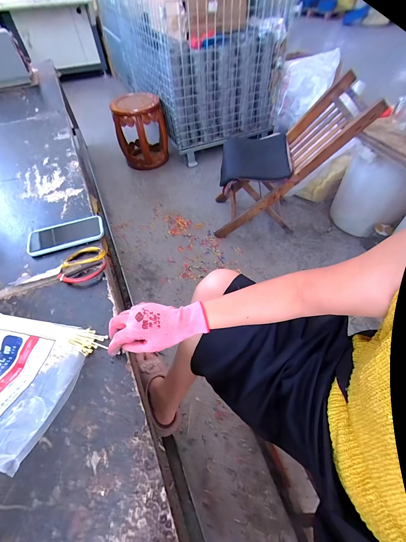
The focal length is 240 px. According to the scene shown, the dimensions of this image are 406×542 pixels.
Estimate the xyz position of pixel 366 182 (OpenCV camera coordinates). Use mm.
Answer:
(725, -391, 1074)

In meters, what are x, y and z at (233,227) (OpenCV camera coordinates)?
(0.155, -0.226, 1.253)

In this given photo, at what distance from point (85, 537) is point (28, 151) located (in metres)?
1.040

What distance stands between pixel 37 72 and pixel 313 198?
165.3 cm

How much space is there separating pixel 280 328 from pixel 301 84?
5.636 feet

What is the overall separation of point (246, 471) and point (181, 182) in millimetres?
1479

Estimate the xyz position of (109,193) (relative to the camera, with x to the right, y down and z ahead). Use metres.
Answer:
(-0.559, -0.461, 1.457)

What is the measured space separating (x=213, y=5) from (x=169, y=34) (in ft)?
0.931

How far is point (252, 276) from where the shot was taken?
3.693 ft

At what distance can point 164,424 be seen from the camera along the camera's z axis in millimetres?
655

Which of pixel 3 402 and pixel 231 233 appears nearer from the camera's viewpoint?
pixel 3 402

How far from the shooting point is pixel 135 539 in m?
0.284

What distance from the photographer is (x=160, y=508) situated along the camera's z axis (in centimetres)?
29.9

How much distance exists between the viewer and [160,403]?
67.0 cm

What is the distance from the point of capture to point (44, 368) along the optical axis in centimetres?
38.6

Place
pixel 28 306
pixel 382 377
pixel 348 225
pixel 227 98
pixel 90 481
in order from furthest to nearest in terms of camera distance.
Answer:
pixel 227 98, pixel 348 225, pixel 28 306, pixel 90 481, pixel 382 377

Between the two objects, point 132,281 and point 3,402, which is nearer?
point 3,402

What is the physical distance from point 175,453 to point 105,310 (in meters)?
0.471

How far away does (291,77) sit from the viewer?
1.543 m

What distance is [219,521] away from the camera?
2.249ft

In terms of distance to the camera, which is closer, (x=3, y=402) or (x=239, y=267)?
(x=3, y=402)

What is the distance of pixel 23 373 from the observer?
0.375m

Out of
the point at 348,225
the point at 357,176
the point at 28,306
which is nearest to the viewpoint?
the point at 28,306
